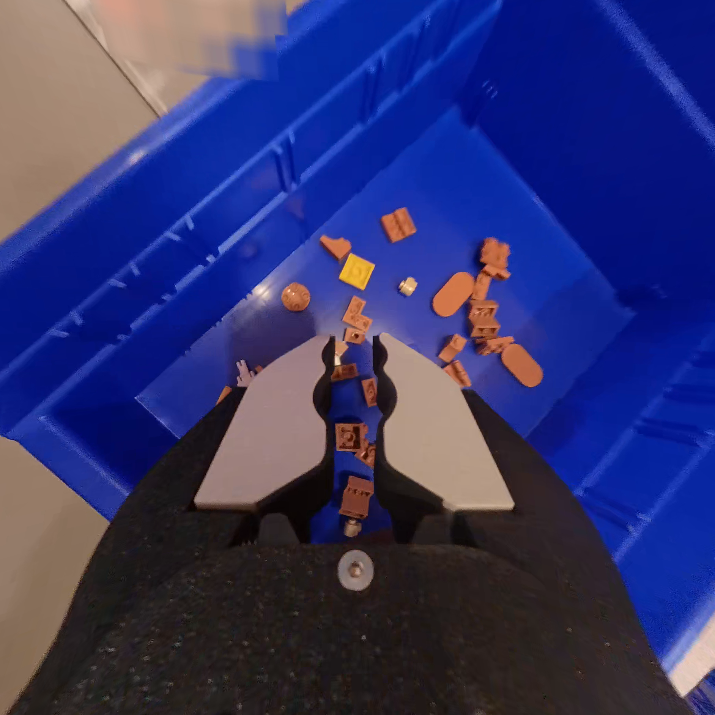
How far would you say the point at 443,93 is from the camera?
17.0 centimetres

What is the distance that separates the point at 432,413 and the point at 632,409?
0.142 metres

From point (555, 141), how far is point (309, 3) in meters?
0.151

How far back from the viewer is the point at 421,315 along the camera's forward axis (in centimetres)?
18.8

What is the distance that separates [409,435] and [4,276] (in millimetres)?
106

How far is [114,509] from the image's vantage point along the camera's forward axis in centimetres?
12.0

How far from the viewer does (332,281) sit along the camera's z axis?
18.1 centimetres

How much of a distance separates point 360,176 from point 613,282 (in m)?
0.178

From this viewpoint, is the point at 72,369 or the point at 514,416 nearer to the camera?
the point at 72,369

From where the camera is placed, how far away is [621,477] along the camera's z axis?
0.458ft

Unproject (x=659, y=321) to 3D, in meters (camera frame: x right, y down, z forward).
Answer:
(0.185, -0.022, 0.190)

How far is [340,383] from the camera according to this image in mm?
181

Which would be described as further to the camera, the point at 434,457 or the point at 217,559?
the point at 434,457

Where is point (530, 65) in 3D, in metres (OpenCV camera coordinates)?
(0.086, -0.145, 0.154)

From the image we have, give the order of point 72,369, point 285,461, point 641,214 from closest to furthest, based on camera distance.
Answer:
point 285,461
point 72,369
point 641,214

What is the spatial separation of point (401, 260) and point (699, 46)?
0.135 meters

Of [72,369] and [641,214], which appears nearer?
[72,369]

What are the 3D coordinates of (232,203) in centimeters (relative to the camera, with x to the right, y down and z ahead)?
(-4.5, -5.6, 11.1)

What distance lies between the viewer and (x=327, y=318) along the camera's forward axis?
0.591 feet

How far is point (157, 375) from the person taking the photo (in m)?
0.166

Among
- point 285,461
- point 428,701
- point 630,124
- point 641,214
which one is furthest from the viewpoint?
point 641,214

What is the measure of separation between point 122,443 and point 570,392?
0.823 feet

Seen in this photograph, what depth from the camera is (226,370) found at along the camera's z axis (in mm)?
172
